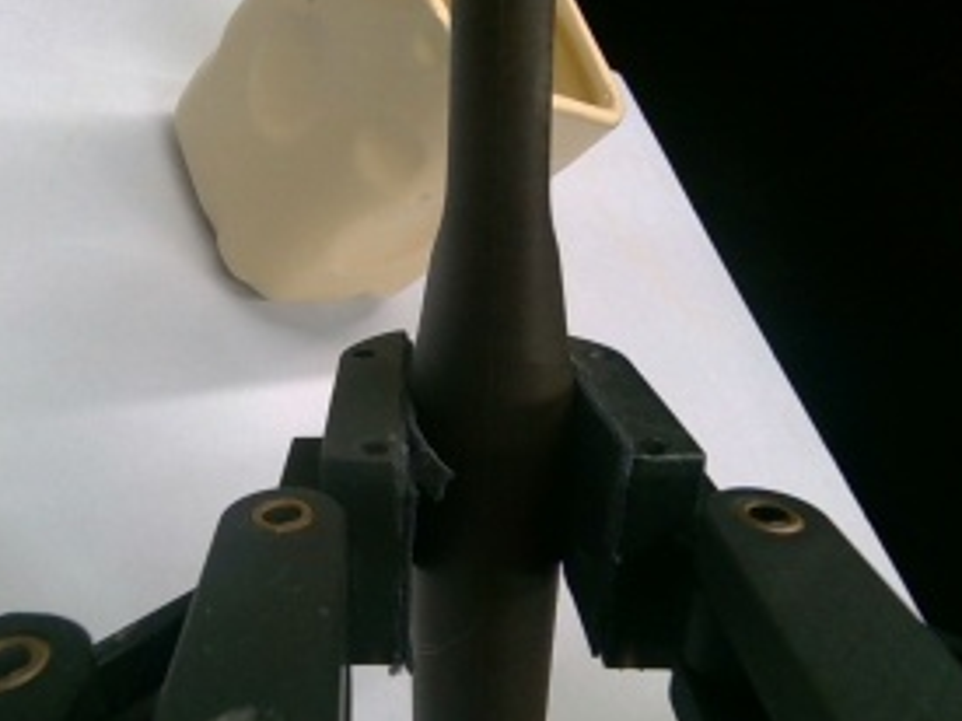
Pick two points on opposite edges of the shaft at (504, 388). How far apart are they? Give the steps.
True size: about 1.8 cm
Opposite edges: (414, 388), (571, 388)
Apparent size = 571 - 414 = 157 px
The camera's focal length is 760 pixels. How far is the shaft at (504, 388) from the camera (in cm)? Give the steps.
Distance = focal length * true size / apparent size = 760 * 1.8 / 157 = 8.7 cm
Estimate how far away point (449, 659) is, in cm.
9.5
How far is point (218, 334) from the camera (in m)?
0.233
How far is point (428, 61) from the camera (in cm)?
17.3
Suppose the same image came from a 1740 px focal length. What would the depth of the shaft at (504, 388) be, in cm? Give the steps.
Distance = focal length * true size / apparent size = 1740 * 1.8 / 157 = 19.9 cm
